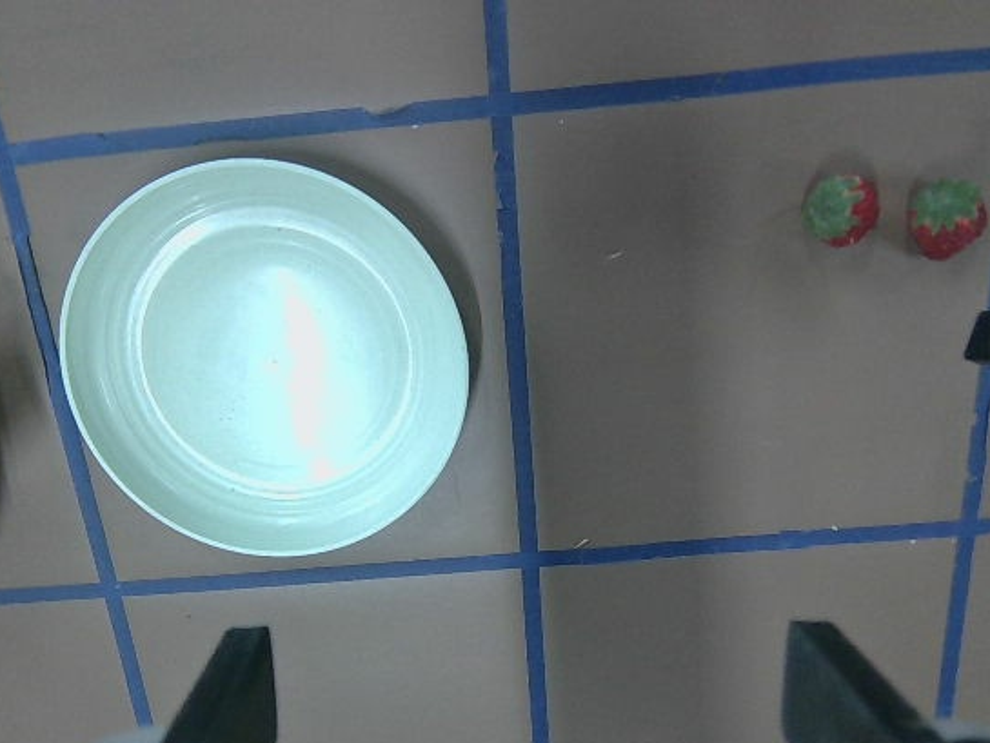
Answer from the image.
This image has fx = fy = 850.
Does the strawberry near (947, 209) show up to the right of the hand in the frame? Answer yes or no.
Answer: Yes
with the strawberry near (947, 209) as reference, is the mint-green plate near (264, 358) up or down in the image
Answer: Down
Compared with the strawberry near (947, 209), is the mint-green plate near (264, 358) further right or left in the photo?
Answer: Left
